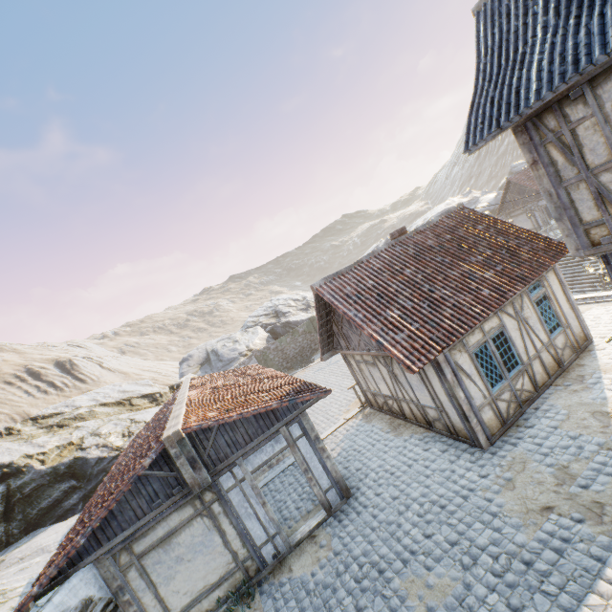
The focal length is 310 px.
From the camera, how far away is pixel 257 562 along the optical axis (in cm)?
800

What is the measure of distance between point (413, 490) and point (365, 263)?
695cm

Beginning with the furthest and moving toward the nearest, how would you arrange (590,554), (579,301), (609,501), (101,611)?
(579,301), (101,611), (609,501), (590,554)

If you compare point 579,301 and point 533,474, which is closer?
point 533,474

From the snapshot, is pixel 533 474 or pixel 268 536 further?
pixel 268 536

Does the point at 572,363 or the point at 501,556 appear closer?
the point at 501,556

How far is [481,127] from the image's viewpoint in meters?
6.27

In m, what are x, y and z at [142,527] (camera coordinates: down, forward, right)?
(5.24, 7.24, -3.88)

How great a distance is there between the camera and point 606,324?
10.6m

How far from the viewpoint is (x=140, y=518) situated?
7273 mm

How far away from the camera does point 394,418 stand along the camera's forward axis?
11852 mm

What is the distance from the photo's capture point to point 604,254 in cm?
633

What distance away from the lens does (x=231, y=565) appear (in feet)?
25.6

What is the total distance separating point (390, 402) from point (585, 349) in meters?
6.50

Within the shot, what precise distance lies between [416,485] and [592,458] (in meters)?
3.91

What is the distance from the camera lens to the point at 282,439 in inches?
339

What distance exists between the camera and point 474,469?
7797 millimetres

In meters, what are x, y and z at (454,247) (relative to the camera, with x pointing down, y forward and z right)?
(-2.10, 10.94, 5.31)

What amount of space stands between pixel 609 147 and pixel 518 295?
488cm

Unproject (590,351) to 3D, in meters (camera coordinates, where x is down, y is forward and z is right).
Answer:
(1.44, 9.73, 9.04)

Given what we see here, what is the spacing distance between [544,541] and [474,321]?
189 inches

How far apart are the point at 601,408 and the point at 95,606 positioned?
1257 cm

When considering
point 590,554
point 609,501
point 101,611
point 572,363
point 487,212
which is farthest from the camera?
point 487,212
